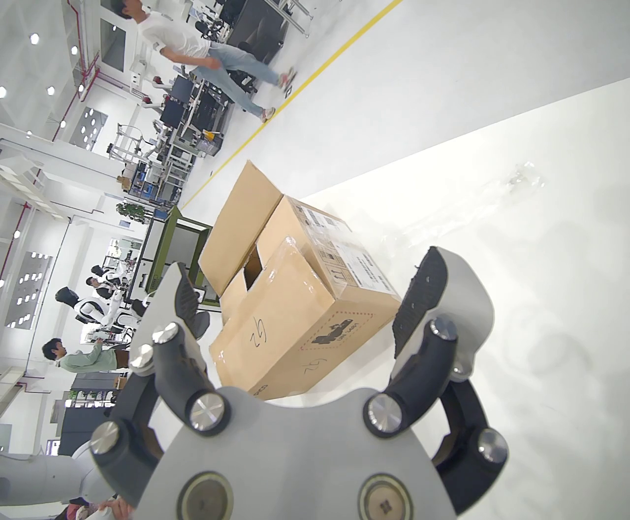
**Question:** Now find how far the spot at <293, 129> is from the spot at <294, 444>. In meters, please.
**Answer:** 2.45 m

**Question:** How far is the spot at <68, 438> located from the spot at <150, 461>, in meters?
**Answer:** 6.52 m

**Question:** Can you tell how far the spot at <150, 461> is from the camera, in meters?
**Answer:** 0.06 m

